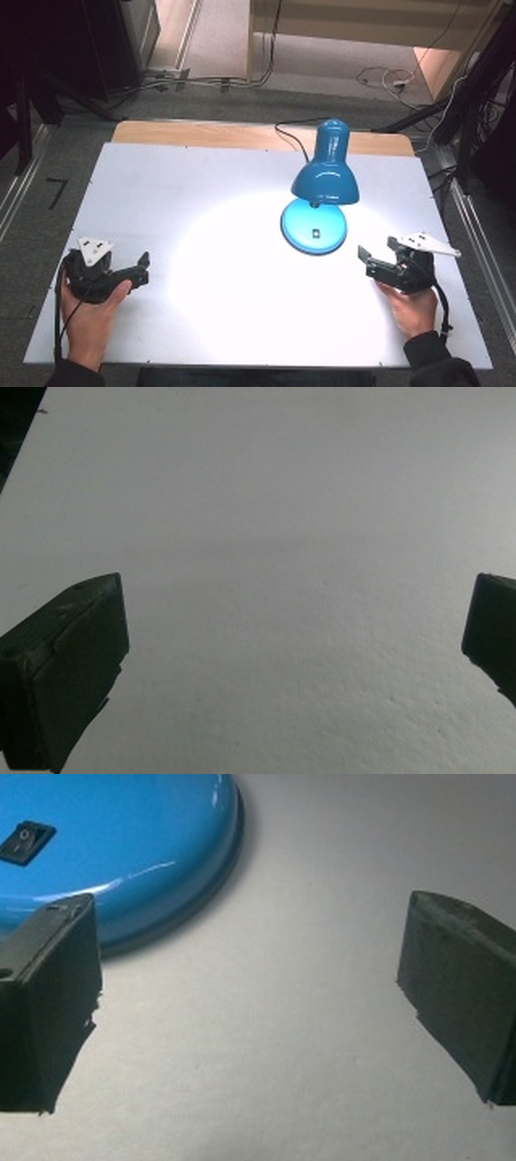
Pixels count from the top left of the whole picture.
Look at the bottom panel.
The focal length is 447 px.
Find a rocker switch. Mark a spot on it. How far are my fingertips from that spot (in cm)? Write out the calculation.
Where the fingertips would meet: pixel (253, 951), depth ≈ 11.2 cm
Rocker switch: pixel (25, 842), depth ≈ 17.0 cm
Forward = object depth - fingertip depth = 17.0 - 11.2 = 5.8 cm
Right of the fingertips ≈ -8.3 cm
Down from the fingertips ≈ -3.8 cm
Distance = √(forward² + right² + down²) = √(5.8² + (-8.3)² + (-3.8)²) = 10.8 cm
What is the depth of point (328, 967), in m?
0.16
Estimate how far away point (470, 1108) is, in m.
0.13
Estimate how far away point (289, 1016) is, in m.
0.15
